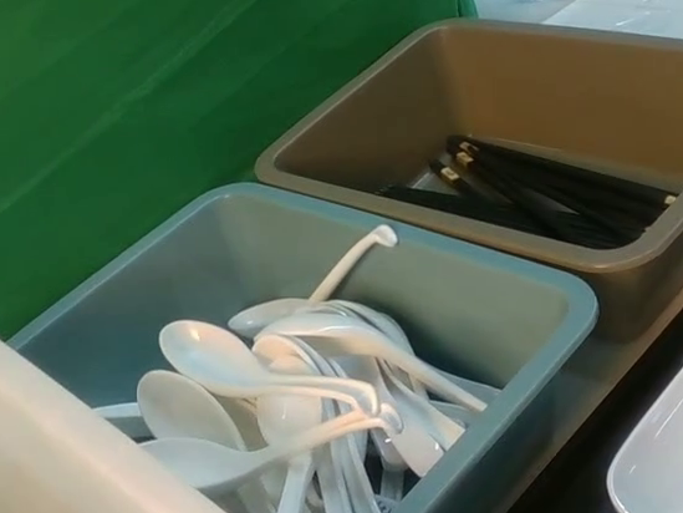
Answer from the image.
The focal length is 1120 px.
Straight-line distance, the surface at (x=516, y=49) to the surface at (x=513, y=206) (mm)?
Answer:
125 millimeters or so.
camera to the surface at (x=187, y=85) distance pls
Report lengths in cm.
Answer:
Approximately 74.8 centimeters.
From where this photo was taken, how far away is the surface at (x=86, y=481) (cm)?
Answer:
The surface at (x=86, y=481) sits about 50.2 centimeters away.
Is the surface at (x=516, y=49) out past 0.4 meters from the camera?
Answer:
yes
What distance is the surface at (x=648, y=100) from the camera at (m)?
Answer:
About 0.783 meters from the camera.
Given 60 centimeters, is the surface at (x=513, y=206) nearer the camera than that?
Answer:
no
